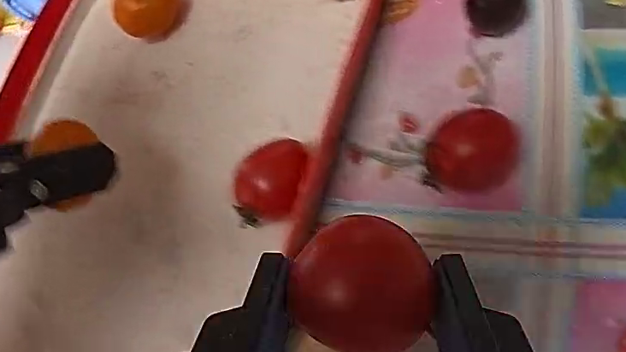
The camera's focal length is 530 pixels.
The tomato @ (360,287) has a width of 3cm.
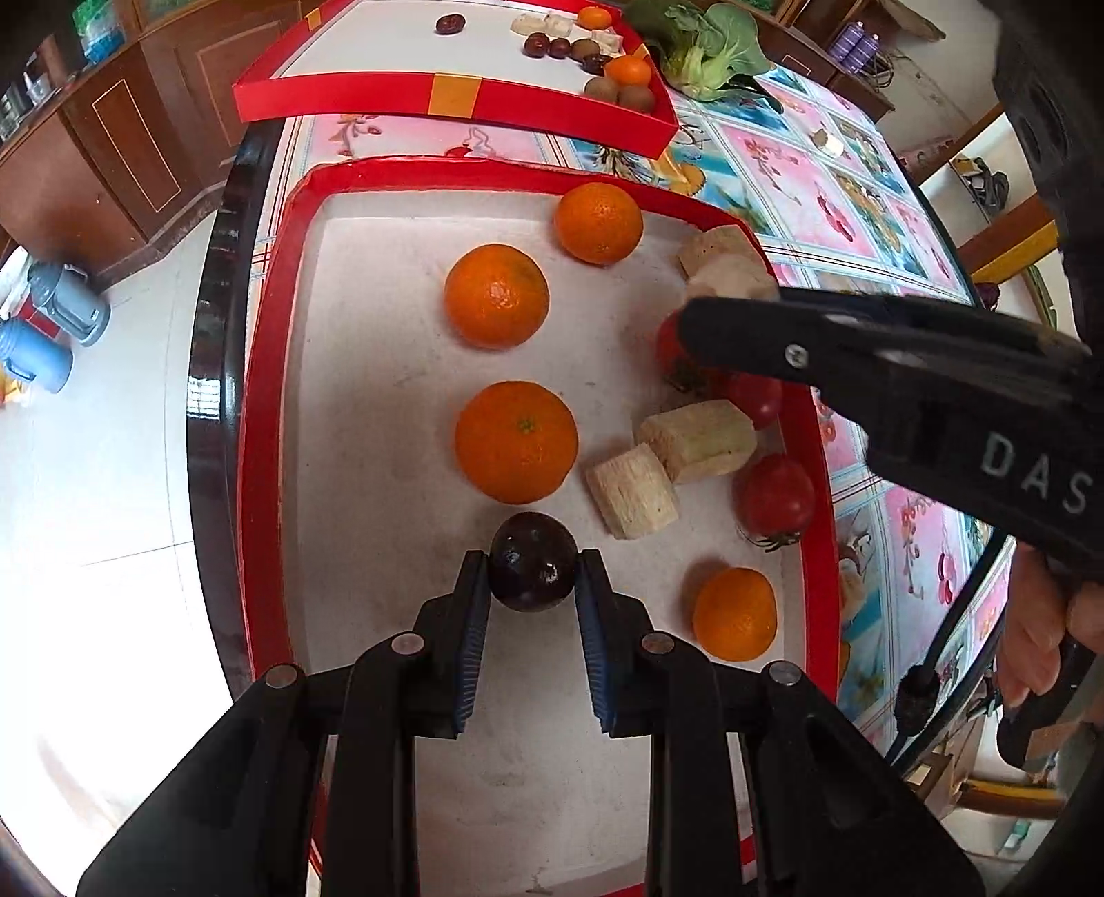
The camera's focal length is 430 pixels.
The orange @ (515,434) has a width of 3cm.
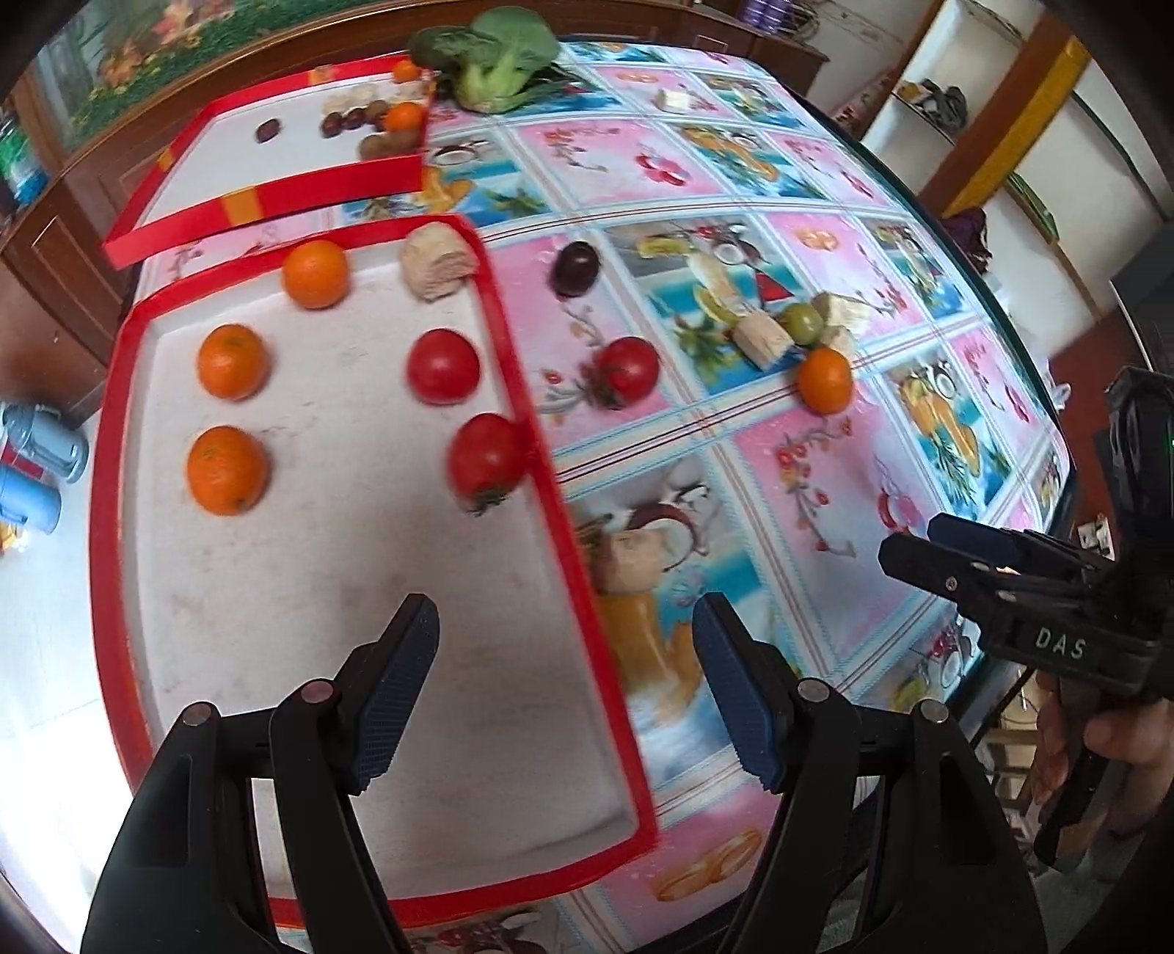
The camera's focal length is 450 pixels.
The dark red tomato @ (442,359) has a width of 3cm.
